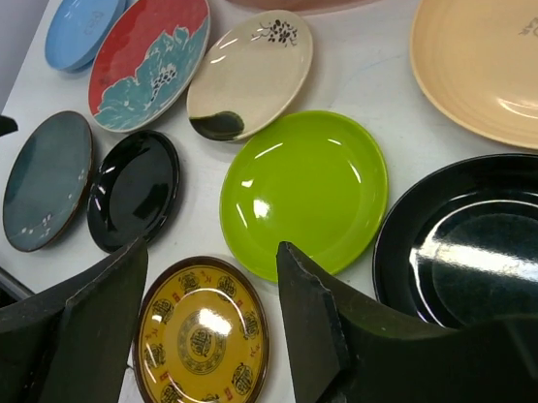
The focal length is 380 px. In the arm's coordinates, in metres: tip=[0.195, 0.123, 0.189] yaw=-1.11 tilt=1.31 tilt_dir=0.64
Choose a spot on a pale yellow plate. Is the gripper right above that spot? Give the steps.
Pale yellow plate: at (474, 36)
Going straight down, the gripper lands at: (349, 295)
Gap right in the image ≈ 0.116 m
Gap up in the image ≈ 0.181 m
Image right, in the arm's axes = (cos(yaw), sin(yaw)) = (cos(-1.11), sin(-1.11)) = (0.445, -0.896)
Image up, in the arm's axes = (-sin(yaw), cos(yaw)) = (0.896, 0.445)
Move = gap right × image right + gap up × image up = 0.116 × (0.445, -0.896) + 0.181 × (0.896, 0.445) = (0.214, -0.023) m
Goal = tip + move = (0.195, 0.123) + (0.214, -0.023) = (0.409, 0.100) m
Length of the move = √(0.214² + (-0.023)²) = 0.215 m
Lined up (within 0.02 m)? 0.215 ≥ 0.02, so no
